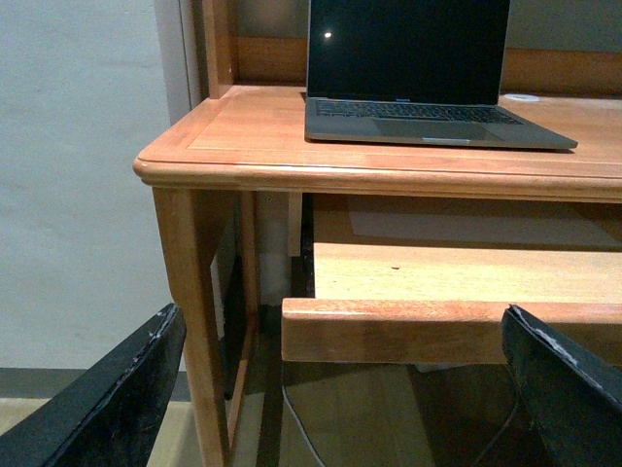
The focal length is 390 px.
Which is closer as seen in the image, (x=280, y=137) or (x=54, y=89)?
(x=280, y=137)

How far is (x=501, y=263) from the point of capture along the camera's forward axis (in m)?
0.369

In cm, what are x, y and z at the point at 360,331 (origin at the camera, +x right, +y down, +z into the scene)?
(3.5, 6.5, 27.6)

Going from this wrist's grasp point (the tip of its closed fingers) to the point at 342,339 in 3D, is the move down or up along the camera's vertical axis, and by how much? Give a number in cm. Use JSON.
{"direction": "down", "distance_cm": 5.0}

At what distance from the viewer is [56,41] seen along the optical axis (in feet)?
1.811

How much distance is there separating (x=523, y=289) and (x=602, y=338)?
0.216 ft

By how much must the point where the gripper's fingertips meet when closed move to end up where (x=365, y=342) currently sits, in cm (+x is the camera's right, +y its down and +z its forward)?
(3.1, 5.4, 17.9)

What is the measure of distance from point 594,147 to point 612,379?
0.489m

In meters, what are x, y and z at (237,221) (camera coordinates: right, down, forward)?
(-0.182, -0.044, 0.971)

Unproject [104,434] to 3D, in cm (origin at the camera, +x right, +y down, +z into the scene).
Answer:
(-3.6, 3.4, 6.8)

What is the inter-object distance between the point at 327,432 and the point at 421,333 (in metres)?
0.732

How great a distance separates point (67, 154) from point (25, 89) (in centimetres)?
10.5

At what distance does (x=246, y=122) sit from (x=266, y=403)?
2.353 ft

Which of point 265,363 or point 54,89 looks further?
point 265,363

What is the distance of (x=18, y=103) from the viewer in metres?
0.591

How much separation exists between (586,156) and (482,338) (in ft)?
0.902

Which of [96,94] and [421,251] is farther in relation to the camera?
[96,94]

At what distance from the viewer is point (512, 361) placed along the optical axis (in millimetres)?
96

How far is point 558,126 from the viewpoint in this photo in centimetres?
54.0

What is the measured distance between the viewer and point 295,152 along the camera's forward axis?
38.7 centimetres

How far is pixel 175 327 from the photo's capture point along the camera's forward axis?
0.310 feet

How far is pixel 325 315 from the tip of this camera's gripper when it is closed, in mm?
171

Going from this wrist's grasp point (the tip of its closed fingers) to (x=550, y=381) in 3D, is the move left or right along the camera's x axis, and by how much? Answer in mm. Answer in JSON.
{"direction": "right", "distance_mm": 43}

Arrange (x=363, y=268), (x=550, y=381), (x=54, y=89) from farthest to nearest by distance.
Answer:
(x=54, y=89) > (x=363, y=268) > (x=550, y=381)

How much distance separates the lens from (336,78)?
594mm

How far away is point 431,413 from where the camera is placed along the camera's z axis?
95.5 cm

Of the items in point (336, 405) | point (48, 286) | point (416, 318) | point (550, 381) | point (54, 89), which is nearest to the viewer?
point (550, 381)
